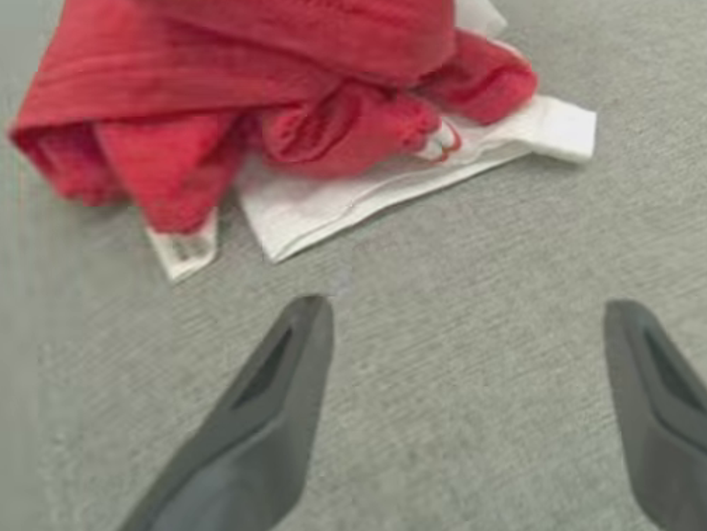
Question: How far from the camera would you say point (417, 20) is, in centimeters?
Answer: 16.6 cm

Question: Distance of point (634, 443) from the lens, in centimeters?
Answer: 8.9 cm

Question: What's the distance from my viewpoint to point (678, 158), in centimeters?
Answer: 20.2 cm

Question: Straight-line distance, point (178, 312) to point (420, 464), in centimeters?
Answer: 8.2 cm

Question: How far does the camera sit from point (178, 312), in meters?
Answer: 0.196 m

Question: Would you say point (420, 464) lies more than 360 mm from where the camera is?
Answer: no

